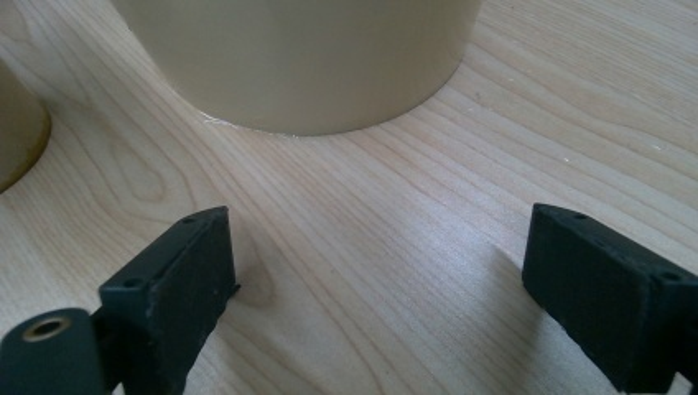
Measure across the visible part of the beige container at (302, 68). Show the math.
Actual size ≈ 10.5 cm
Edge pixels: (158, 67), (456, 67)
Size in the image = 456 - 158 = 298 px
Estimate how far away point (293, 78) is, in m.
0.101
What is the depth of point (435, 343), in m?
0.092
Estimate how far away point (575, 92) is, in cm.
13.4
